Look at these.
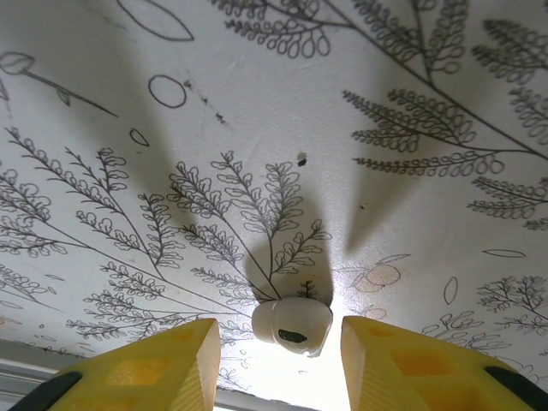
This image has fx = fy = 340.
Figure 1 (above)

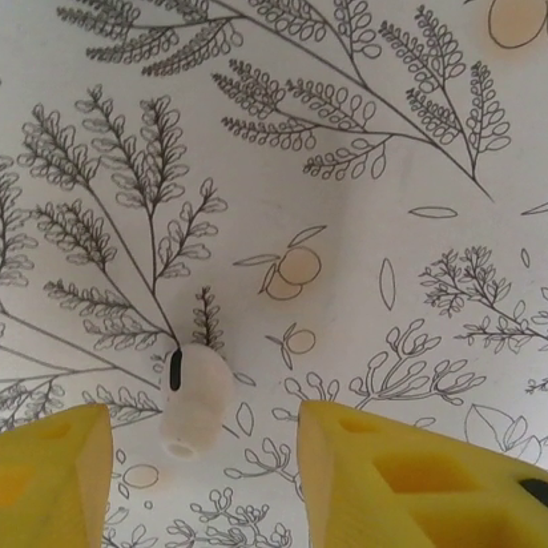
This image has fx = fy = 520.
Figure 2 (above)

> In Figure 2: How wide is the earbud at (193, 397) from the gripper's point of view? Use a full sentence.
To grasp the earbud at (193, 397), the gripper must open about 1.5 cm.
